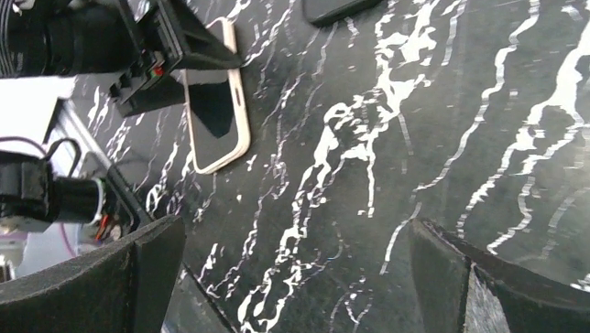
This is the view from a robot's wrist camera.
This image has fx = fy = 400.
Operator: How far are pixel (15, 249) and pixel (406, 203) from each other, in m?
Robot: Approximately 0.836 m.
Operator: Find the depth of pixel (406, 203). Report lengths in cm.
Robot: 25.4 cm from the camera.
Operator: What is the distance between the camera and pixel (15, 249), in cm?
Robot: 79.5 cm from the camera.
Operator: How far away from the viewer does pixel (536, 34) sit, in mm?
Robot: Approximately 216 mm.
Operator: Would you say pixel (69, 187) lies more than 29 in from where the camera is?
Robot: No
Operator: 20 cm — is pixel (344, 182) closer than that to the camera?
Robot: No
